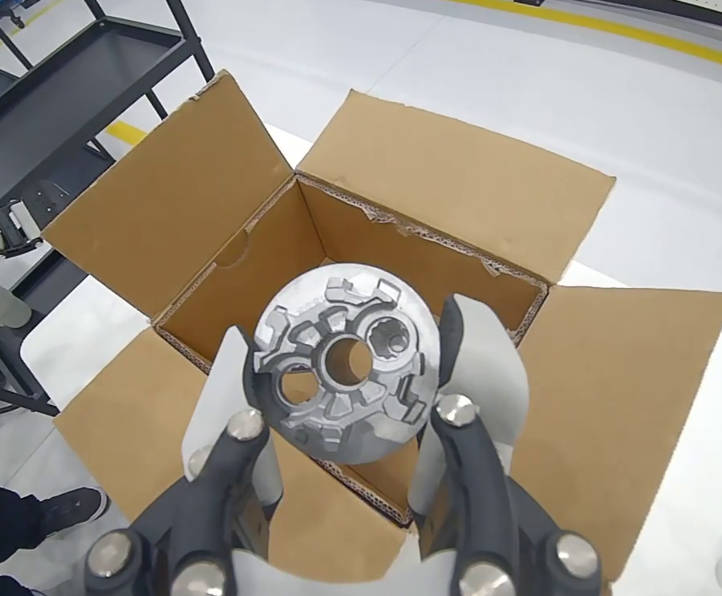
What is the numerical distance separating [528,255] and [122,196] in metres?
0.36

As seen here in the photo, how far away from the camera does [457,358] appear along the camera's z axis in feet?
0.31

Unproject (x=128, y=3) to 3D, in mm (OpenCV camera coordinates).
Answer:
(-1614, -2035, 2616)

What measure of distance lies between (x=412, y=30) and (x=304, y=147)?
1.76 m

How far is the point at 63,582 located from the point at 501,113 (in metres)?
2.18

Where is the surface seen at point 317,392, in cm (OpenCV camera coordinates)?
(-1.3, 2.8, 10.9)

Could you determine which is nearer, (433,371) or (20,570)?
(433,371)

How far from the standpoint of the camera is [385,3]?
220.9 centimetres

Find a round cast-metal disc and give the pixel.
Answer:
[347, 365]

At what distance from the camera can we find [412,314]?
0.11m

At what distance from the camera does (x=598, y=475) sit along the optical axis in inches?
9.00

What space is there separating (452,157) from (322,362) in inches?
13.90

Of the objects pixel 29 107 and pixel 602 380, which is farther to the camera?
pixel 29 107

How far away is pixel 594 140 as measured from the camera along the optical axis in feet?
4.90

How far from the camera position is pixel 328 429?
10.5 cm

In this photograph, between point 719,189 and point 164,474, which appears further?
point 719,189

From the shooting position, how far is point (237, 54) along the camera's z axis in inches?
86.35

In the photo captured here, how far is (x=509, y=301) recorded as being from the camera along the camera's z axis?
0.39 meters
